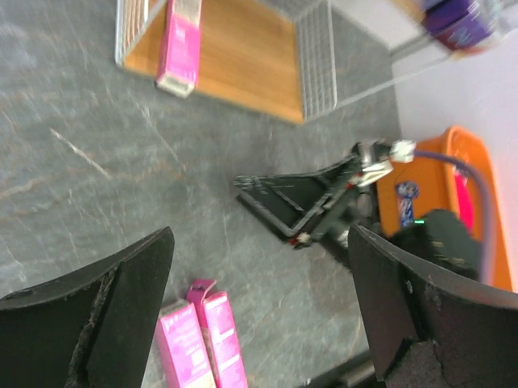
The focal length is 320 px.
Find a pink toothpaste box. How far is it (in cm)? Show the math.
Location: (211, 303)
Endpoints: (204, 339), (235, 329)
Span in pixels = √((235 − 204)² + (339 − 329)²) = 33 px
True span ≈ 3.5 cm
Depth = focal length × true span ÷ span in pixels = 320 × 3.5 ÷ 33 = 33.9 cm
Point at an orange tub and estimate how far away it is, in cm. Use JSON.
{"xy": [434, 177], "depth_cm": 54.6}
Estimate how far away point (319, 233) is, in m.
0.308
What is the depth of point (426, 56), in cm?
81.2
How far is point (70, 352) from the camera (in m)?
0.070
